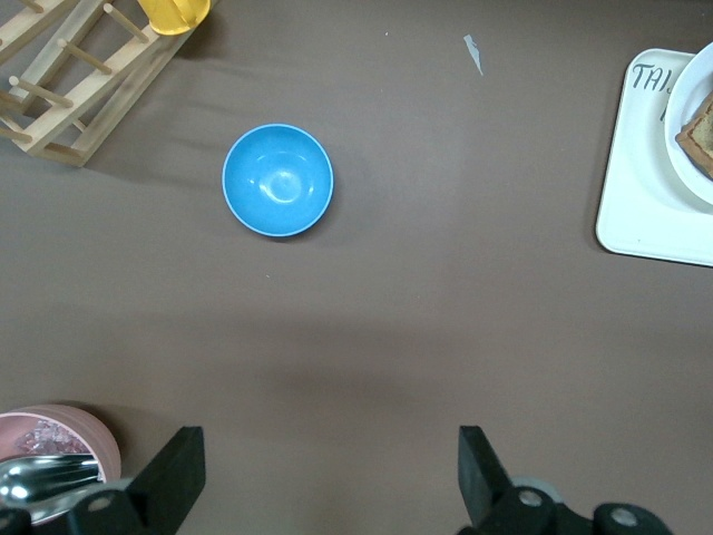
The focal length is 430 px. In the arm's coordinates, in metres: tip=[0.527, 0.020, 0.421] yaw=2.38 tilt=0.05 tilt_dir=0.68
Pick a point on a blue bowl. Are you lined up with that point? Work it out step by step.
Blue bowl: at (279, 177)
Spot straight below the gripper: (355, 274)
Gap right in the picture: about -0.097 m
Gap up in the picture: about 0.130 m
Picture right, in the arm's axes = (cos(yaw), sin(yaw)) = (cos(2.38), sin(2.38)) = (-0.724, 0.690)
Picture up, in the arm's axes = (-sin(yaw), cos(yaw)) = (-0.690, -0.724)
Move = gap right * picture right + gap up * picture up = -0.097 * (-0.724, 0.690) + 0.130 * (-0.690, -0.724) = (-0.019, -0.161) m
New position = tip + move = (0.527, 0.020) + (-0.019, -0.161) = (0.508, -0.141) m
Distance to move = sqrt((-0.019)^2 + (-0.161)^2) = 0.162 m
Lined up (within 0.02 m)? 0.162 >= 0.02, so no
